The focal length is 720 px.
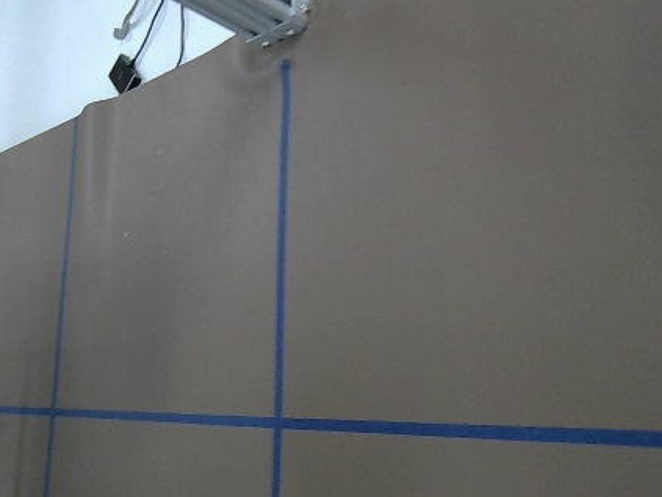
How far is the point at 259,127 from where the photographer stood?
2.313ft

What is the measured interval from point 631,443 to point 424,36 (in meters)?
0.347

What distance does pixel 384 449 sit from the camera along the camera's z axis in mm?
540

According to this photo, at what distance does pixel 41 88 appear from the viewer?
1185 mm

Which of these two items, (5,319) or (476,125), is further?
(5,319)

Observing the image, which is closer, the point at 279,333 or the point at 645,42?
the point at 645,42

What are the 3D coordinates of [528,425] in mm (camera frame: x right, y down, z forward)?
(131, 118, 488)

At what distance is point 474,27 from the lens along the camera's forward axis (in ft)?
1.890

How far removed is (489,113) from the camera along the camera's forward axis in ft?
1.815

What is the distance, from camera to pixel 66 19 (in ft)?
3.854

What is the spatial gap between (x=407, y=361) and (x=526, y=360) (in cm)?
9.3

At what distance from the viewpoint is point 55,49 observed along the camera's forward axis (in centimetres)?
118.4

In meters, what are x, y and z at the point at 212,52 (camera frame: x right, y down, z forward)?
(-0.124, -0.205, 0.755)

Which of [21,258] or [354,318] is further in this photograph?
[21,258]

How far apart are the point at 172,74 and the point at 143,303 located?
25.9 cm

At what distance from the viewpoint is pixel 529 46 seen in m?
0.544

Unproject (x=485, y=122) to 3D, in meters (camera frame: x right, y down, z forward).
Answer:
(0.115, -0.094, 0.554)

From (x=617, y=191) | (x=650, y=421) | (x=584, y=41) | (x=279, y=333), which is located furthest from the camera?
(x=279, y=333)

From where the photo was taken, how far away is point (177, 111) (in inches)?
30.88

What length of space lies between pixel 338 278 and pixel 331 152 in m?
0.115

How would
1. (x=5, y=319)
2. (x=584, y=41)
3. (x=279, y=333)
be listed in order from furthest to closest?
(x=5, y=319)
(x=279, y=333)
(x=584, y=41)

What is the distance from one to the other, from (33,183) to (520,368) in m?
0.712

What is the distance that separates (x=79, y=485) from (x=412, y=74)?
555 mm
